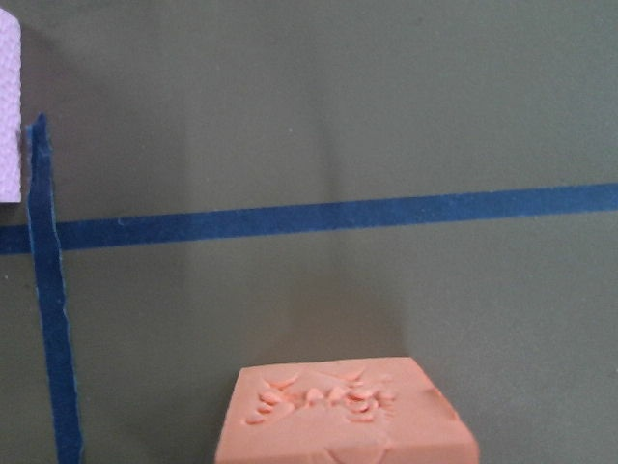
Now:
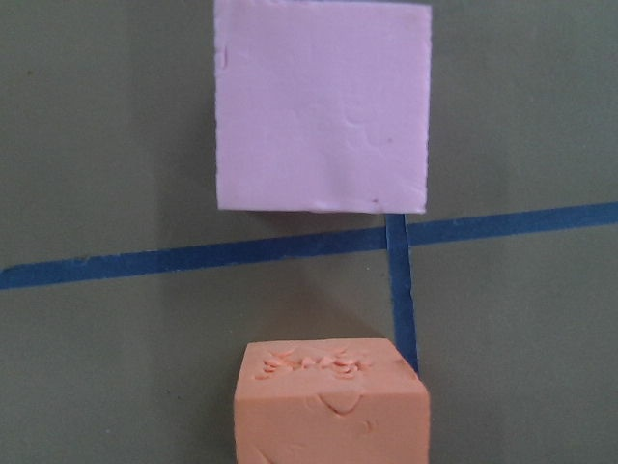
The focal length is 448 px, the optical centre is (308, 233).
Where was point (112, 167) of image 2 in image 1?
out of view
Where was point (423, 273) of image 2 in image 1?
[79, 285]
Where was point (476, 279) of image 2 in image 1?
[150, 296]
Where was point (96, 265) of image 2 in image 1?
out of view
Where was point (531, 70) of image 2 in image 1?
[217, 29]
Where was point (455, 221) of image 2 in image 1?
[120, 221]
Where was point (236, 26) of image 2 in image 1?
out of view
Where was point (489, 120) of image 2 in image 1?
[162, 92]
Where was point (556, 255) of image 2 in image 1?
[257, 268]
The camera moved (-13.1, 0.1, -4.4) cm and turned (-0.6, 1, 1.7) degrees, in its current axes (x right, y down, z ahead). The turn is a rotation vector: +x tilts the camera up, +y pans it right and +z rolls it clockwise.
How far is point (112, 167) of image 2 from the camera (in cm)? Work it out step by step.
Same point in image 1: out of view, so can't triangulate
Depth by eye ~ 18.4 cm
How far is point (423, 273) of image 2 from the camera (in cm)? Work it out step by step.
Same point in image 1: (79, 285)
Lens distortion: small
Without the rotation = (79, 285) rotated by (0.6, -1, -1.7) degrees = (71, 288)
Parallax in x = 71 - 423 = -352 px
Pixels from centre = 71 - 308 = -237 px
Depth = (focal length * move right - pixels from centre * move ahead) / parallax = (448 * (-13.1) - (-237) * (-4.4)) / (-352) = (-5868.8 - 1042.8) / (-352) = -6911.6 / (-352) = 19.6 cm
